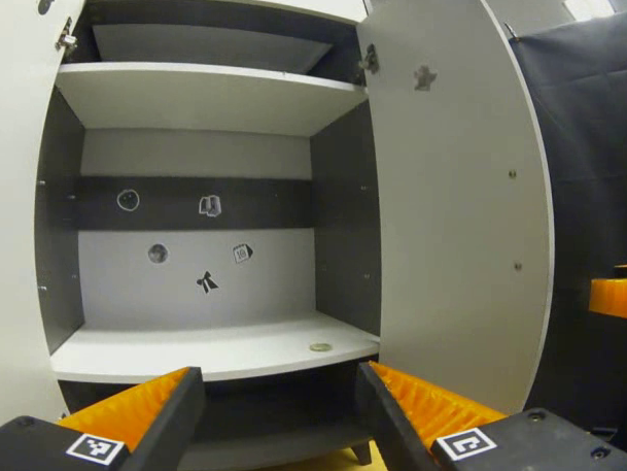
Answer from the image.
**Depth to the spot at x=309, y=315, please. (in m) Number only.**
0.690

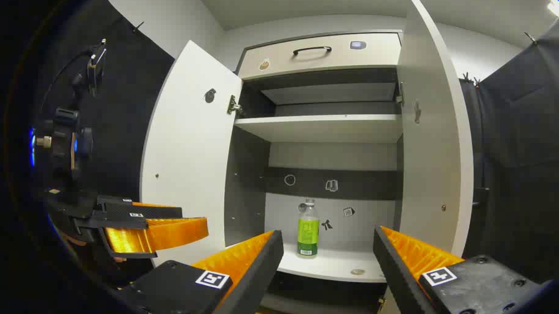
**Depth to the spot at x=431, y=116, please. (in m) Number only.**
0.189

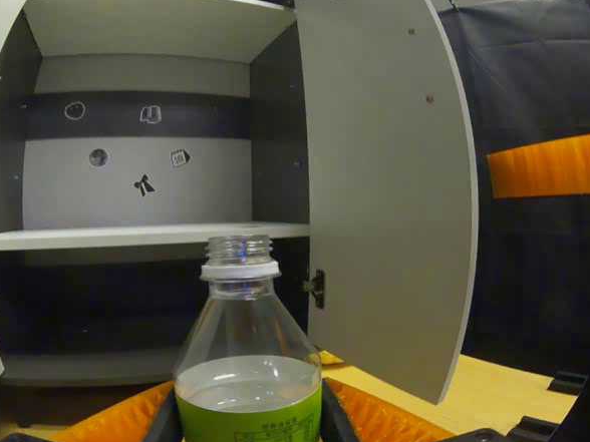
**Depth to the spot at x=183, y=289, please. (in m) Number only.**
0.629

